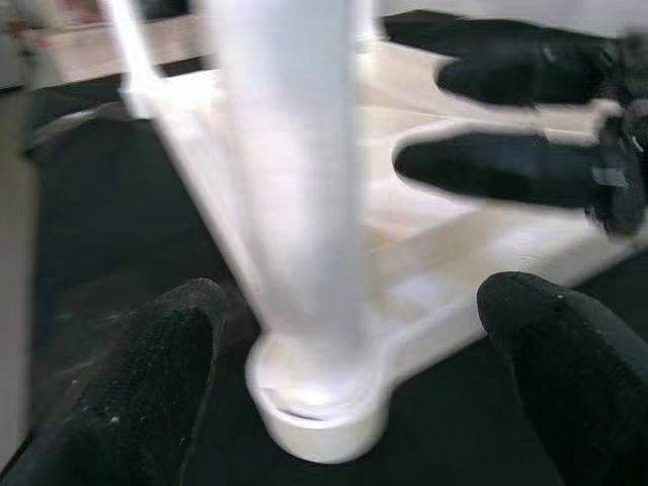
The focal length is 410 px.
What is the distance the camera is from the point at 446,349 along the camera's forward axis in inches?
8.05

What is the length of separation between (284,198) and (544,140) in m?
0.091

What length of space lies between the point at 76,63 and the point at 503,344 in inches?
55.24

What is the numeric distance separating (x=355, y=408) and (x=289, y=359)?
31 millimetres

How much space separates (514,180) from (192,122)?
37.5 cm

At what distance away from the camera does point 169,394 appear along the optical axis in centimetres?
7.0

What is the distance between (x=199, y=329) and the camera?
0.083 metres

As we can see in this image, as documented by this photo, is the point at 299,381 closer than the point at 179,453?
No

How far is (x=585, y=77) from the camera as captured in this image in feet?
0.574

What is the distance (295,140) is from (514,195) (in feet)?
0.278

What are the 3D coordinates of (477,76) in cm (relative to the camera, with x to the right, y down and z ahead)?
(7.0, -7.9, 19.5)

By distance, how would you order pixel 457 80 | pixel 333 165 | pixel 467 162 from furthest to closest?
pixel 457 80 → pixel 467 162 → pixel 333 165

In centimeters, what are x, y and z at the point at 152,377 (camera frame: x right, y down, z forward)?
(-2.8, 2.1, 6.5)

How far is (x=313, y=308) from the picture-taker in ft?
0.420

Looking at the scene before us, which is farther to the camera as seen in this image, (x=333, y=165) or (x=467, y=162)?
(x=467, y=162)

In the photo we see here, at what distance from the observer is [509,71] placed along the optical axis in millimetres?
186

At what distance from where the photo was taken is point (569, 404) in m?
0.070

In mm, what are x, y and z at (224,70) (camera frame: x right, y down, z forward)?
(-24, -39, 92)

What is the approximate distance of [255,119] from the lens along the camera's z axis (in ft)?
0.318

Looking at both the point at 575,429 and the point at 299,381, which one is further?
the point at 299,381

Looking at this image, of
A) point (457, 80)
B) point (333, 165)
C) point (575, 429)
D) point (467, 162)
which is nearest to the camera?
point (575, 429)

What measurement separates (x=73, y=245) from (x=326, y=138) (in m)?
0.284

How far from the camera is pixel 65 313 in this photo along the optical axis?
253 millimetres
